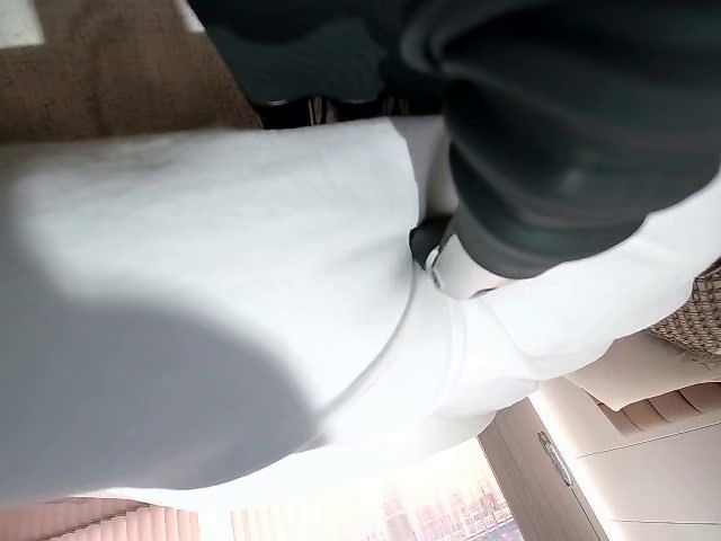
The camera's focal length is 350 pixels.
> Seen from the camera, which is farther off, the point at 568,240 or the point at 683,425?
the point at 683,425
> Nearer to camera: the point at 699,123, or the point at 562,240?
the point at 699,123
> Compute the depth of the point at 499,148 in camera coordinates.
8.2 cm
